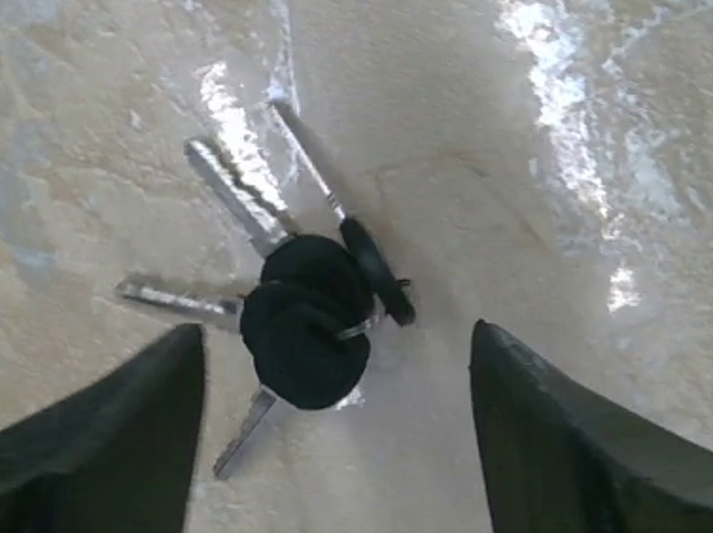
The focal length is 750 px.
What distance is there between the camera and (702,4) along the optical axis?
0.17 m

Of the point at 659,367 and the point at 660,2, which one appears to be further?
the point at 659,367

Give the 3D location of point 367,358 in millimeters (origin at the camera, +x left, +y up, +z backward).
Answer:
(-3, -22, -181)

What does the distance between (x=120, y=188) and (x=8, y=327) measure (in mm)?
54

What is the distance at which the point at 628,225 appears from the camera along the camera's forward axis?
0.598 ft

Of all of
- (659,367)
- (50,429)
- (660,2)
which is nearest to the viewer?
(50,429)

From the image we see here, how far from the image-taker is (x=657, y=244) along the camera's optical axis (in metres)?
0.18

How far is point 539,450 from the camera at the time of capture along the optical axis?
0.10 metres

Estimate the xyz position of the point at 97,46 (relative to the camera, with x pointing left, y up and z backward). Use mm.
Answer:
(66, 56, -186)

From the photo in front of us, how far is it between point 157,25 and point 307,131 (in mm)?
46

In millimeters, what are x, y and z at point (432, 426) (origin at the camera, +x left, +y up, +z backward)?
(-20, -43, -201)

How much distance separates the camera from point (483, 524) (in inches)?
8.11

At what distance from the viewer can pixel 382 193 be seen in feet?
0.61

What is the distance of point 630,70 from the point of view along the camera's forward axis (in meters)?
0.17

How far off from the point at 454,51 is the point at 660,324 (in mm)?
85

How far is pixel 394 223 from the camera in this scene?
18.9 centimetres

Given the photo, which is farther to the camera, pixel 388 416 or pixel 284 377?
pixel 388 416

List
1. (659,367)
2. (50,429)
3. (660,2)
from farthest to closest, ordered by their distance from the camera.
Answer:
(659,367) > (660,2) > (50,429)

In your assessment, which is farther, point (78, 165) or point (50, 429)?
point (78, 165)

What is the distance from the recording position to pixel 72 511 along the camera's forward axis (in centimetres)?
7.9

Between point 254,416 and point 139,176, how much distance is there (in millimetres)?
72

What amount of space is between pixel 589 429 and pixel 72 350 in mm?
160

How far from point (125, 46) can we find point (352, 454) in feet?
0.41
